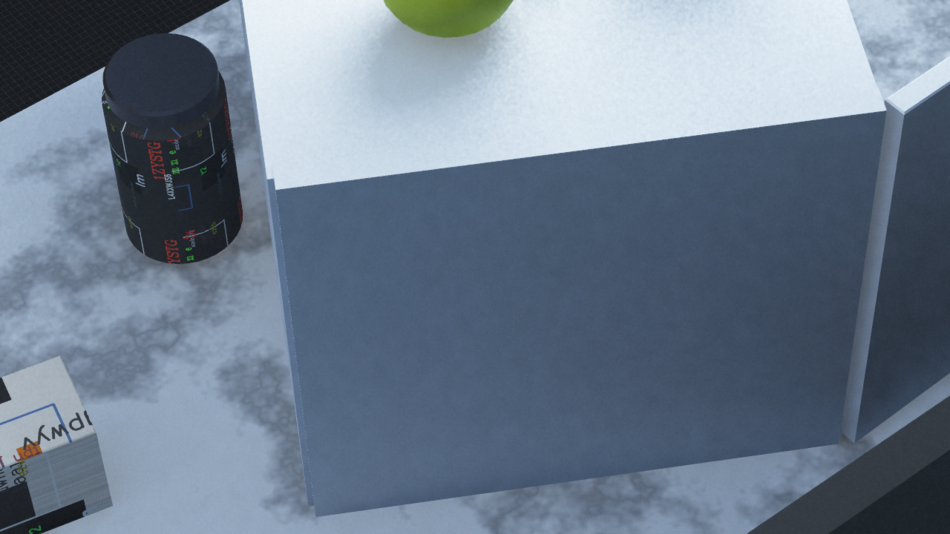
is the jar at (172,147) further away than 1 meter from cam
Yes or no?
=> yes
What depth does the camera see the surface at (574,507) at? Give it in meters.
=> 1.5 meters
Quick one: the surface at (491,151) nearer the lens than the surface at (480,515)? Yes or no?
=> yes
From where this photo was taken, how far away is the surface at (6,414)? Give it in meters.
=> 1.5 meters
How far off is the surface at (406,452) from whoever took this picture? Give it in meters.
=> 1.5 meters
